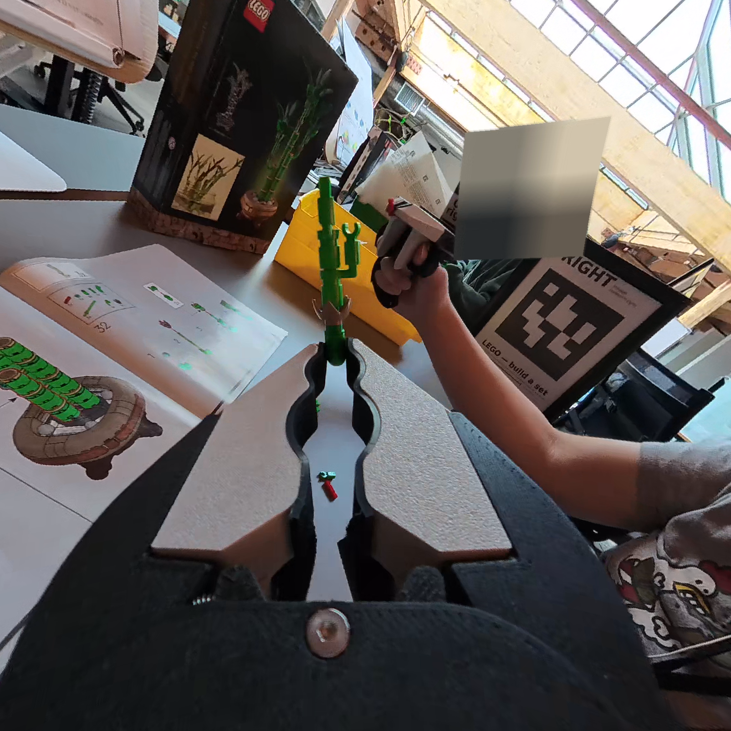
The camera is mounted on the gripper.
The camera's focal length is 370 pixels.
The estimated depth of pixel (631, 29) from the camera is 5.31 metres.
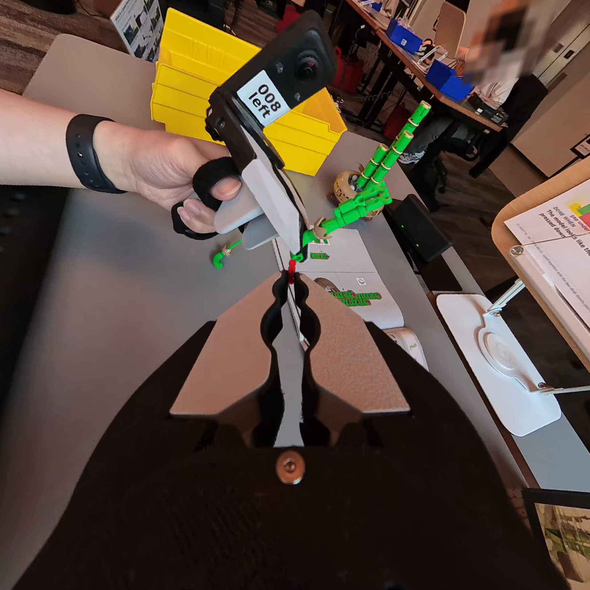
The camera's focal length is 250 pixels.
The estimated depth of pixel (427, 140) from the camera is 2.32 metres.
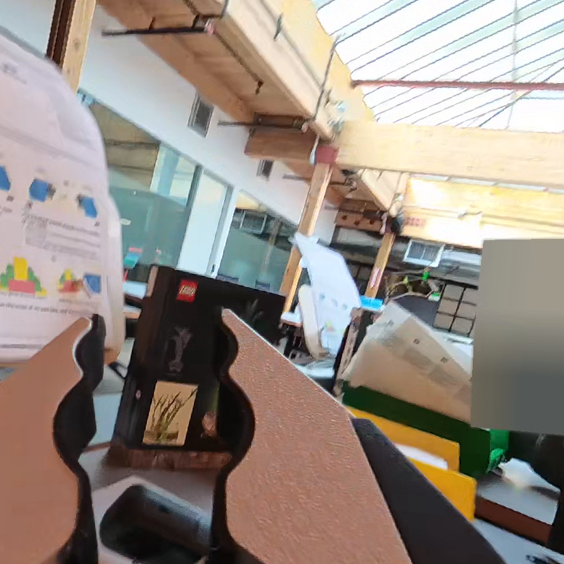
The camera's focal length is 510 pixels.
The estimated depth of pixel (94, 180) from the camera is 0.64 metres.
